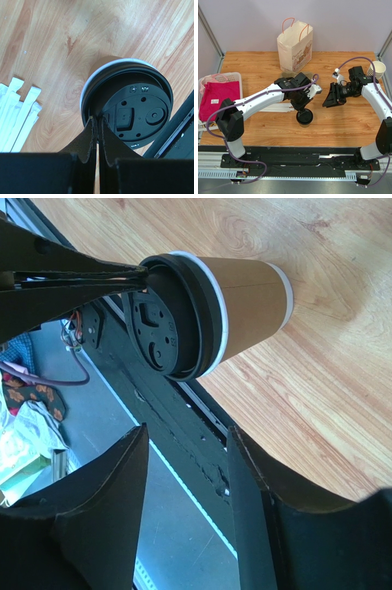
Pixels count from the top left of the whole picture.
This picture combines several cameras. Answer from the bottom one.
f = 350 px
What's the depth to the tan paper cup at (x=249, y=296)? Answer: 236 mm
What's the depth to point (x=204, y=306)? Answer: 213 mm
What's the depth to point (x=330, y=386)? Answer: 283 mm
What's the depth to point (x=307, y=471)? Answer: 327 mm
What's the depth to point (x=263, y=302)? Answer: 249 mm
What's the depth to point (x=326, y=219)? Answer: 245 mm
